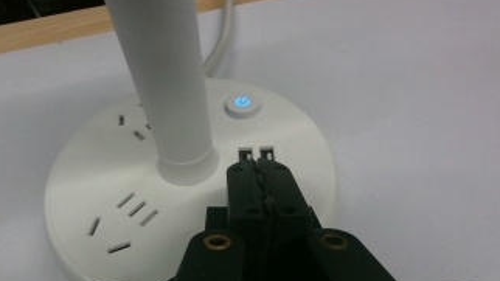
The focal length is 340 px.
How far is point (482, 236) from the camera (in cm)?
14.1
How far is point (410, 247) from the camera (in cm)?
14.0
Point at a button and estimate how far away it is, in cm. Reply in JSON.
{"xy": [243, 103], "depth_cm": 15.4}
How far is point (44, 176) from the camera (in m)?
0.176
